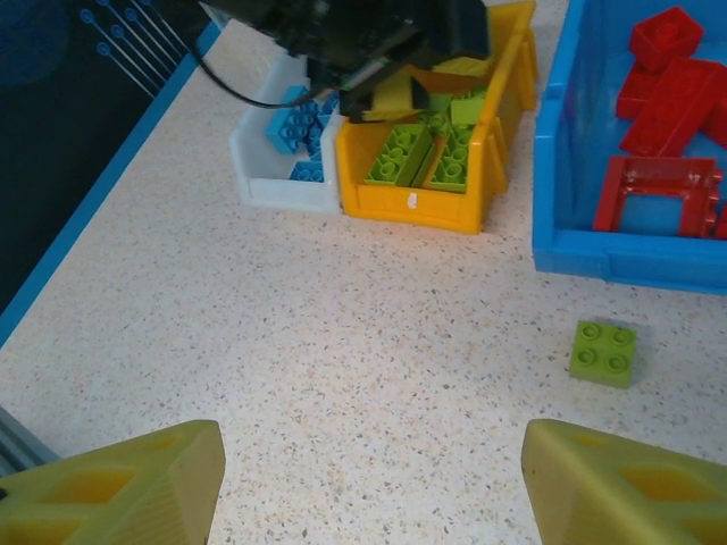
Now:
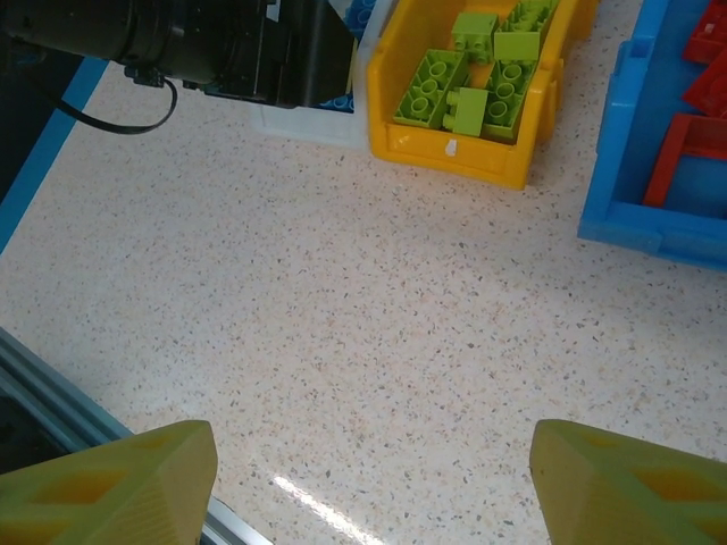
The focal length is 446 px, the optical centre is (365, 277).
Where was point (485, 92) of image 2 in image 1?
[443, 157]
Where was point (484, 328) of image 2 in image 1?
[458, 368]
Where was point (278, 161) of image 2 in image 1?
[268, 232]
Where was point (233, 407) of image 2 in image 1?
hidden
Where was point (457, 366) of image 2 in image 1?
[433, 408]
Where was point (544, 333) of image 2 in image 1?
[517, 368]
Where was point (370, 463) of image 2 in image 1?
[348, 518]
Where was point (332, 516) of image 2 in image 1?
out of view
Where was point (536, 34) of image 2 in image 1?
[479, 102]
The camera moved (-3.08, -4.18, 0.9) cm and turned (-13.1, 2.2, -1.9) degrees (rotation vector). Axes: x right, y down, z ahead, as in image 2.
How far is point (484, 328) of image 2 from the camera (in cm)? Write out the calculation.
Match in image 1: (458, 368)
Lens distortion: small
Corrected for the turn = (458, 368) rotated by (13.1, -2.2, 1.9) degrees = (437, 267)
Shift in y = 267 - 328 = -61 px
Pixels from centre = 267 - 277 = -10 px
Depth = (focal length * move down - pixels from centre * move ahead) / shift = (446 * (-4.18) - (-10) * 0.9) / (-61) = (-1864.28 - (-9)) / (-61) = -1855.28 / (-61) = 30.4 cm
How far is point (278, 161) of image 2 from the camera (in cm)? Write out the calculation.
Match in image 1: (268, 232)
Lens distortion: small
Corrected for the turn = (268, 232) rotated by (13.1, -2.2, 1.9) degrees = (248, 120)
Shift in y = 120 - 161 = -41 px
Pixels from centre = 120 - 277 = -157 px
Depth = (focal length * move down - pixels from centre * move ahead) / shift = (446 * (-4.18) - (-157) * 0.9) / (-41) = (-1864.28 - (-141.3)) / (-41) = -1722.98 / (-41) = 42.0 cm
